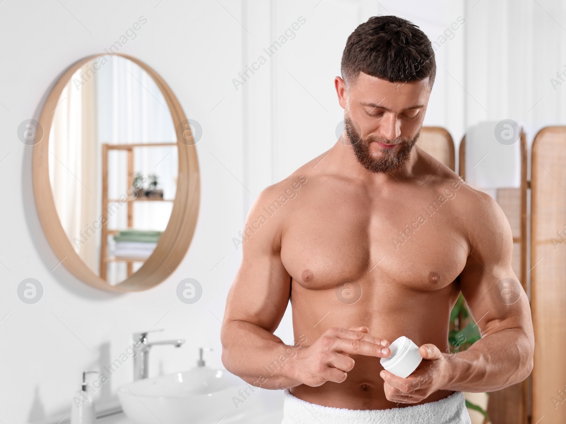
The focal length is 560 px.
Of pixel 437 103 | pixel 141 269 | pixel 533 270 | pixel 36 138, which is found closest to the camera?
pixel 36 138

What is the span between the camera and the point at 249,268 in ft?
3.91

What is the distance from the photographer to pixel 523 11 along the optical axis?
262 centimetres

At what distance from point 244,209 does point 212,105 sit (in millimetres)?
441

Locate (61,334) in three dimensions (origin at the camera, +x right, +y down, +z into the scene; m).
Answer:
(-0.68, 0.38, 1.70)

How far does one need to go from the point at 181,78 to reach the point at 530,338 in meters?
1.46

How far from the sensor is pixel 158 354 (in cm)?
199

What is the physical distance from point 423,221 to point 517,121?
1743 mm

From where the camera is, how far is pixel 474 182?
277cm

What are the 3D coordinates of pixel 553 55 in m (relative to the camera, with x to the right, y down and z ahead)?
(1.19, -0.69, 2.50)

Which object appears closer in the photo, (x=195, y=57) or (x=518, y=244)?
(x=195, y=57)

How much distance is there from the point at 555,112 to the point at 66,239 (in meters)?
2.11

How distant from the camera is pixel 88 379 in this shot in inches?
69.5

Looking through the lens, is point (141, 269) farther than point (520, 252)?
No

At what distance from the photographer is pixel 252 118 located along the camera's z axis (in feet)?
7.45

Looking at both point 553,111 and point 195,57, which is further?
point 553,111

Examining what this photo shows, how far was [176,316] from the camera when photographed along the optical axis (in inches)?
80.8

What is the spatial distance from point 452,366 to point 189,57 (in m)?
1.53

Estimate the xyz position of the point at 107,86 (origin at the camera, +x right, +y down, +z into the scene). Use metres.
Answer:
(-0.58, -0.41, 1.83)

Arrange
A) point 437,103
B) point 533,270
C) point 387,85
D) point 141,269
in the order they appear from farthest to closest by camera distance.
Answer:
point 437,103 > point 533,270 > point 141,269 > point 387,85

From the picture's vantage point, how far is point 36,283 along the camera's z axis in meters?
1.64

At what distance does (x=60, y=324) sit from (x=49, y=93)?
701 mm

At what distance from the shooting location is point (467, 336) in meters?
2.50
